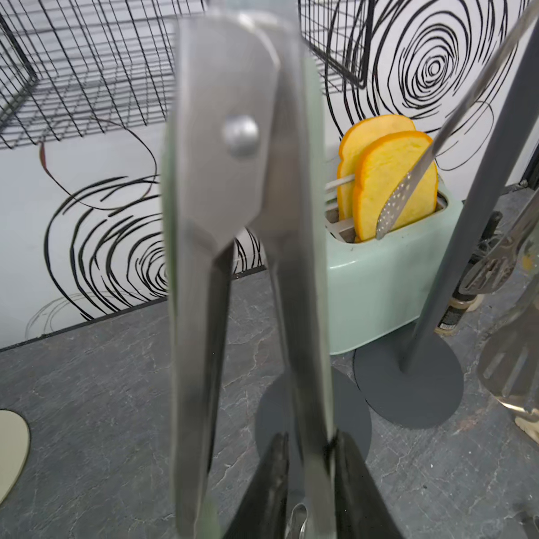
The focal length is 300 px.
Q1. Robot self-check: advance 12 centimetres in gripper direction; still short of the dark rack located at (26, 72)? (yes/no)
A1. yes

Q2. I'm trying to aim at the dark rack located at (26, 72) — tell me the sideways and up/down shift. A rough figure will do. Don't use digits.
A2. left by twenty-six centimetres; up by twelve centimetres

